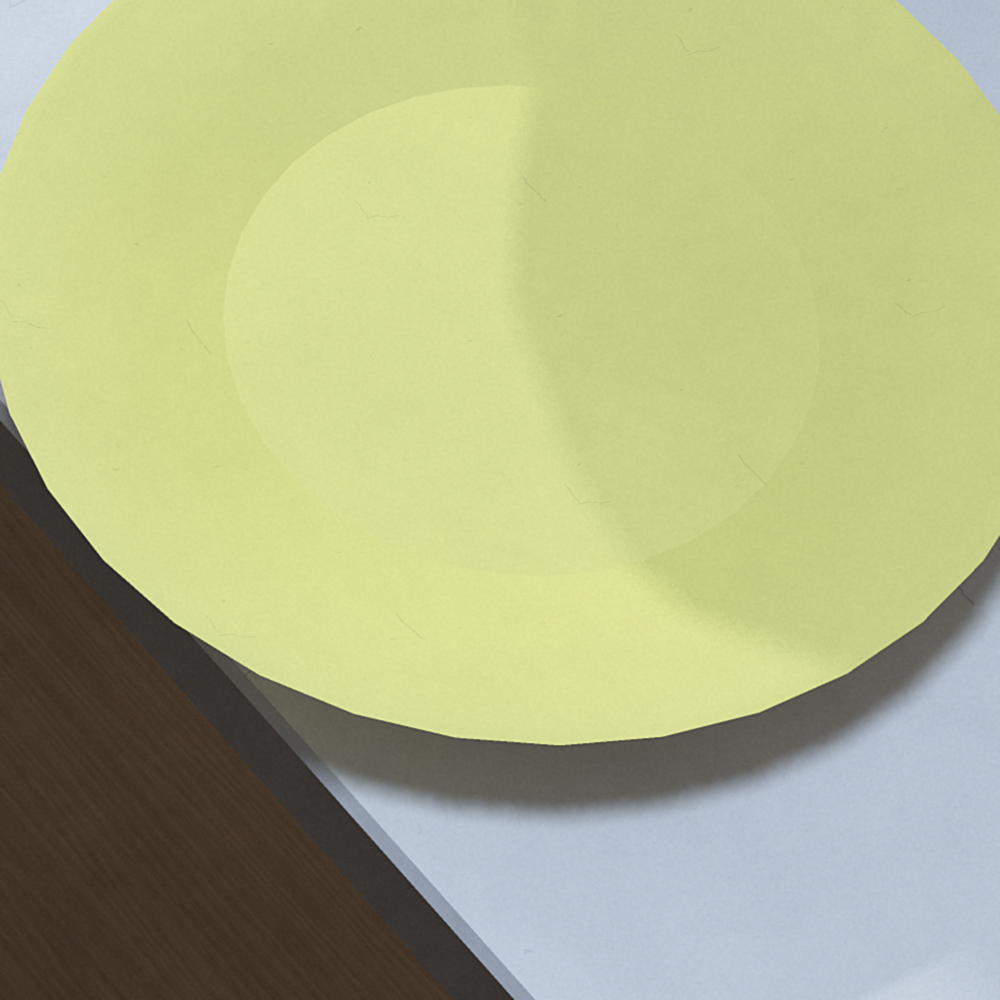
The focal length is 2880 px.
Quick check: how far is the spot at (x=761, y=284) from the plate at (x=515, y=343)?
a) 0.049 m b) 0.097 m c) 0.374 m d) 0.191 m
a) 0.049 m
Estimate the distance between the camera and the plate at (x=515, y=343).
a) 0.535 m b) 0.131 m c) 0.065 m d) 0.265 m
a) 0.535 m
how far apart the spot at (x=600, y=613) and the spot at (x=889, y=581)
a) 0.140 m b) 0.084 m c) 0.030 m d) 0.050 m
d) 0.050 m
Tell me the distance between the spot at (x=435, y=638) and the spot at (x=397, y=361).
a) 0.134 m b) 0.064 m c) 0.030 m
b) 0.064 m
